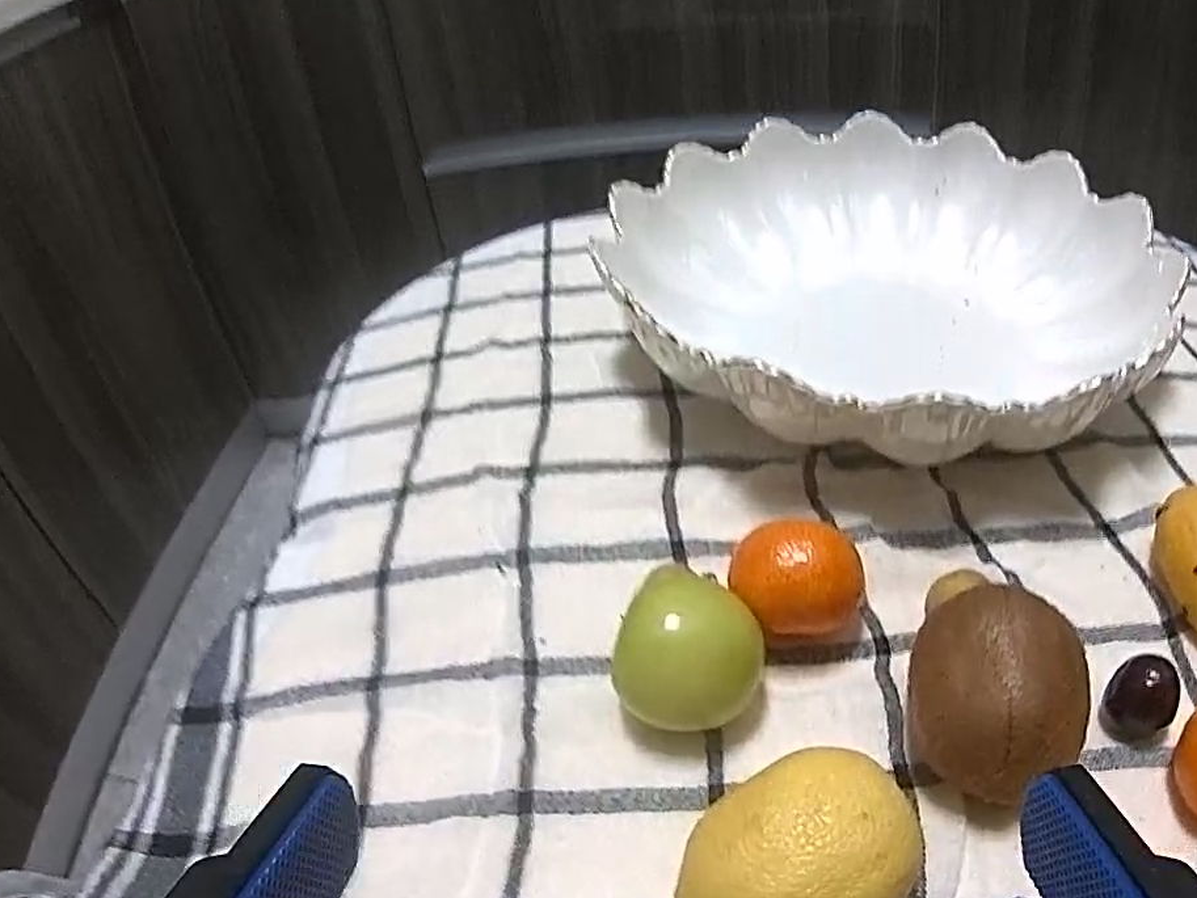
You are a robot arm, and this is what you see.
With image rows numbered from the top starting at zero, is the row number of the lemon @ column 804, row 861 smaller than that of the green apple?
No.

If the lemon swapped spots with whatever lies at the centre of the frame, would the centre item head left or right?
Right.

